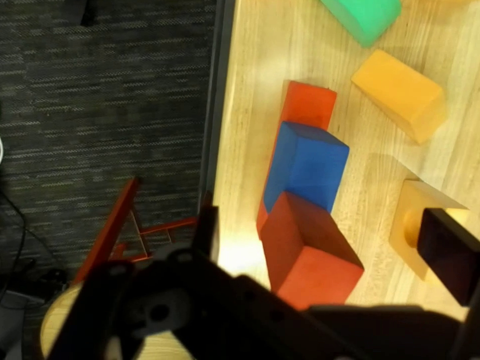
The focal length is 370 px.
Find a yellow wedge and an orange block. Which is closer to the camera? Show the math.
Yellow wedge: pixel (401, 92), depth ≈ 31.4 cm
Orange block: pixel (320, 274), depth ≈ 18.7 cm
Depths: 18.7 < 31.4
Answer: orange block
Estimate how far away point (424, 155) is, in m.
0.375
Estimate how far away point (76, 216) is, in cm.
134.7
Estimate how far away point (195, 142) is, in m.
1.290
